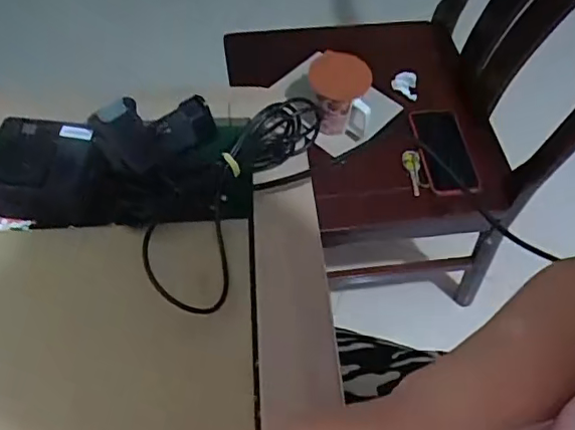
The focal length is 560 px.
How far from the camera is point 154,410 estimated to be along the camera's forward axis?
0.440 metres

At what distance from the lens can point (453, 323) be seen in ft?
4.274

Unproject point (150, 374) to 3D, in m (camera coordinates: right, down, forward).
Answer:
(-0.108, 0.125, 0.440)

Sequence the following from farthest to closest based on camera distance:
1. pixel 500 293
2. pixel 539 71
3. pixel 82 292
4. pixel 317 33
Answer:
pixel 500 293
pixel 317 33
pixel 539 71
pixel 82 292

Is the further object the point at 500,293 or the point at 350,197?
the point at 500,293

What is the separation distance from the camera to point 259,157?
46.3 centimetres

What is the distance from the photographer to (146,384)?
0.440 m

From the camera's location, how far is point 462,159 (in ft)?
2.881

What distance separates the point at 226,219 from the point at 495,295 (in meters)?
0.961

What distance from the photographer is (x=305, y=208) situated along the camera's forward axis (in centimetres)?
46.5

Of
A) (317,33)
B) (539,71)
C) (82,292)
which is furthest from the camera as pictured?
(317,33)

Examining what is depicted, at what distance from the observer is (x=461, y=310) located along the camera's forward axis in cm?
127.0

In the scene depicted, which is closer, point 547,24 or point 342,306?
point 547,24

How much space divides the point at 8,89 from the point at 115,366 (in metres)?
1.663

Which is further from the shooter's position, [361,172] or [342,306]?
[342,306]

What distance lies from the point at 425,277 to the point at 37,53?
129.1cm

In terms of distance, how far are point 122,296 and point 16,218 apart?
0.118m

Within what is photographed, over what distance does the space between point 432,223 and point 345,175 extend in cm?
16.2

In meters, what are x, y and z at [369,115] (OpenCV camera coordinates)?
(0.129, -0.158, 0.886)

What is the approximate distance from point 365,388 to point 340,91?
0.611 m

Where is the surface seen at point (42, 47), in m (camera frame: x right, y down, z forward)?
(-0.729, -0.499, 1.674)

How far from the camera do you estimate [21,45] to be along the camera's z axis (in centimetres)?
162.4

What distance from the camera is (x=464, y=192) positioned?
868 mm
